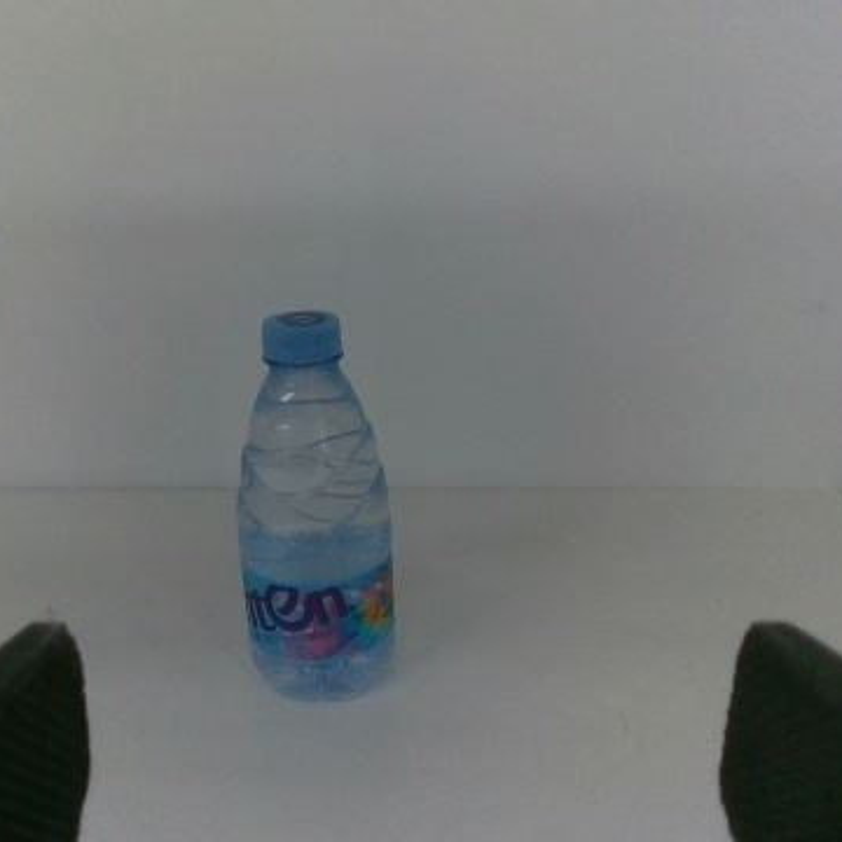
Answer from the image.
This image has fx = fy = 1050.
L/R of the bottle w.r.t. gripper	Left.
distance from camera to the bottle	0.424m.
